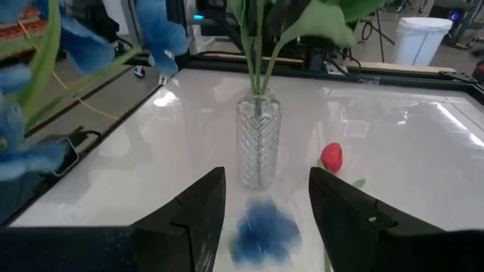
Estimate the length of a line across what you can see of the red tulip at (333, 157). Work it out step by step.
Actual size ≈ 3.0 cm
Endpoints: (320, 157), (342, 157)
Size in the image = 342 - 320 = 22 px
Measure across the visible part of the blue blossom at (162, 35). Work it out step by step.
Actual size ≈ 2.0 cm
Endpoints: (144, 40), (185, 29)
Size in the image = sqrt((185 - 144)^2 + (40 - 29)^2) = 42 px
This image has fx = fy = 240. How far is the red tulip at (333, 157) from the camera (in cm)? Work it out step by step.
Depth = focal length * actual size / size in the image = 240 * 3.0 / 22 = 32.7 cm
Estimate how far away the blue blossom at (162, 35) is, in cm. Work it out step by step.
Depth = focal length * actual size / size in the image = 240 * 2.0 / 42 = 11.4 cm
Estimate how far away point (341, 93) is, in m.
0.573
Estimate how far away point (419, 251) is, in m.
0.047
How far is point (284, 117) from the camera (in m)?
0.484
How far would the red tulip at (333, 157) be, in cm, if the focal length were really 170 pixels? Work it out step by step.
Depth = focal length * actual size / size in the image = 170 * 3.0 / 22 = 23.2 cm
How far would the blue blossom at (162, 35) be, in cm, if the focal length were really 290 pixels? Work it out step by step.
Depth = focal length * actual size / size in the image = 290 * 2.0 / 42 = 13.8 cm
